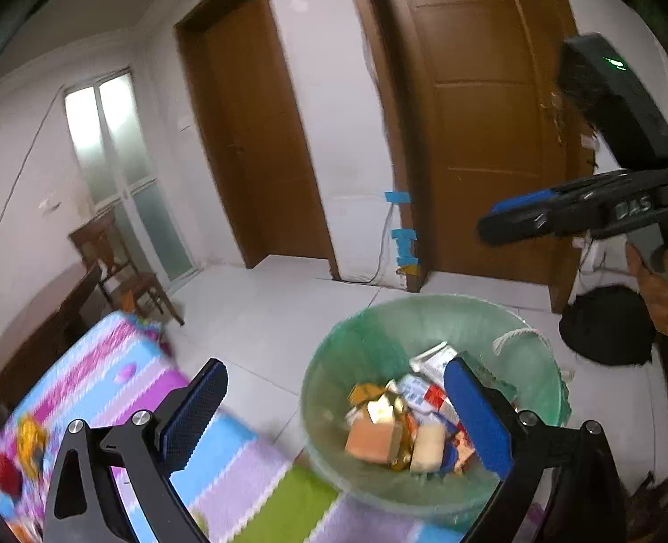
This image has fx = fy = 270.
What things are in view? In view are a lined bin with rubbish in it, a striped cloth, wooden doors, a wooden chair, a frosted glass door, blue tape and black gripper jaws.
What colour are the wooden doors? The wooden doors are brown.
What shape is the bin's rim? The bin's rim is round.
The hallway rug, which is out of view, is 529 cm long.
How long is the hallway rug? The hallway rug is 529 cm long.
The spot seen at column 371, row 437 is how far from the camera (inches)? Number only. 7.7
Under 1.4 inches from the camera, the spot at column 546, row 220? nope
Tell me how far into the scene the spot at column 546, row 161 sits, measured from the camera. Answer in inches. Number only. 31.4
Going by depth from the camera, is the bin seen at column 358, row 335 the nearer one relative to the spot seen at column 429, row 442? nope
